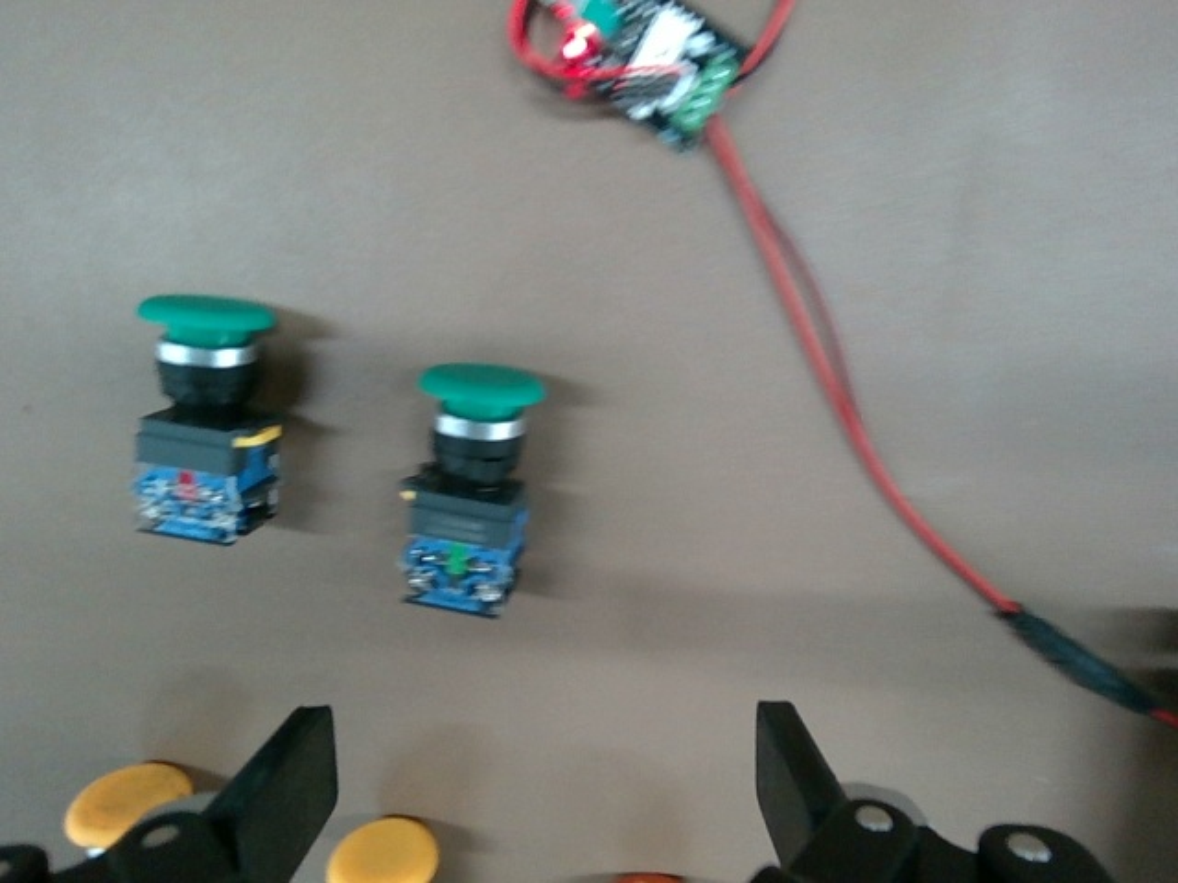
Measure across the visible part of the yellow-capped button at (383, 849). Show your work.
Physical span ≈ 3.7 cm
Edges: (335, 849), (437, 849)
Span in pixels = 437 − 335 = 102 px
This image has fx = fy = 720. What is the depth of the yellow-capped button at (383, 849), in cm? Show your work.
Depth = focal length × physical span / span in pixels = 720 × 3.7 / 102 = 26.1 cm
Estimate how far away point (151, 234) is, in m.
0.242
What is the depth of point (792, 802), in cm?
12.2
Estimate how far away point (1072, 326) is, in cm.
22.6
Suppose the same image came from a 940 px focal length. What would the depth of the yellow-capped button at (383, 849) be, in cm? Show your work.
Depth = focal length × physical span / span in pixels = 940 × 3.7 / 102 = 34.1 cm
